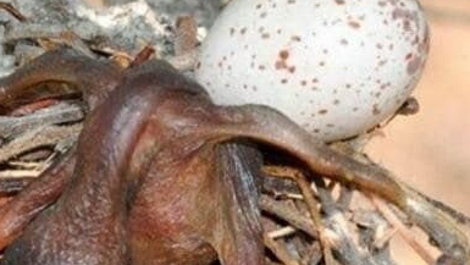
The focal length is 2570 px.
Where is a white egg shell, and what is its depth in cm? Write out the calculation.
Pixel: (318, 47)
Endpoints: (200, 54), (427, 39)
Size in pixels = sqrt((427 - 200)^2 + (54 - 39)^2) = 227 px
Real size ≈ 2.2 cm
Distance = focal length * real size / size in pixels = 2570 * 2.2 / 227 = 24.9 cm
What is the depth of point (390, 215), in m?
0.248
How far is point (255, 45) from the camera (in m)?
0.249
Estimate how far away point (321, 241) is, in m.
0.249
